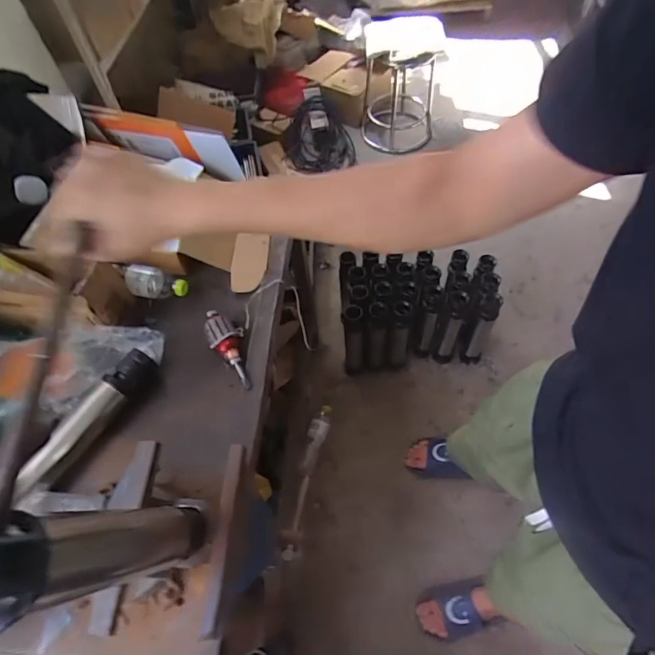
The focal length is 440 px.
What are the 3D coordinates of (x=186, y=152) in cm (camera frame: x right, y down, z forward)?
(-34.4, -43.2, 108.4)

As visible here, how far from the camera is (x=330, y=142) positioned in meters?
2.447

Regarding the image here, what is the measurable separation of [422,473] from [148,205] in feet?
4.134

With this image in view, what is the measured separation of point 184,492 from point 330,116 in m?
2.268

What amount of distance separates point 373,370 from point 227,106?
178.1 centimetres

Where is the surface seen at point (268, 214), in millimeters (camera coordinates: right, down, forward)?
(-52, -101, 390)

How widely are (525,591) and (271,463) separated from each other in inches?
37.06

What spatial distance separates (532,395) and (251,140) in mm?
2085

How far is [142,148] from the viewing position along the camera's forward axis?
3.615 feet

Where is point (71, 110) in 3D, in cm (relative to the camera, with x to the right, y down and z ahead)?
(-58.5, -49.9, 101.7)

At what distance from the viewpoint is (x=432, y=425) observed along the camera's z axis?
1.506m

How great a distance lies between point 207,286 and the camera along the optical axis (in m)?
0.950

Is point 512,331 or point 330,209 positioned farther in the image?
point 512,331

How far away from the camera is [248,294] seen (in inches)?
37.36

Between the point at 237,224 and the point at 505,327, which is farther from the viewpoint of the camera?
the point at 505,327

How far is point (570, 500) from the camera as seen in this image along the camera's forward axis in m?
0.460

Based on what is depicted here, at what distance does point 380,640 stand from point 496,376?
0.903 m

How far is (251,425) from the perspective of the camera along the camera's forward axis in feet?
2.611

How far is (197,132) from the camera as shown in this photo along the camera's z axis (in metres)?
0.982

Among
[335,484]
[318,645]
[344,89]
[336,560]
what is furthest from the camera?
[344,89]

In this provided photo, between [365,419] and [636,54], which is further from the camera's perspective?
[365,419]

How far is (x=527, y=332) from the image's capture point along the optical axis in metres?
1.716

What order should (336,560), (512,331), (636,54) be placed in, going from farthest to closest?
(512,331) > (336,560) > (636,54)
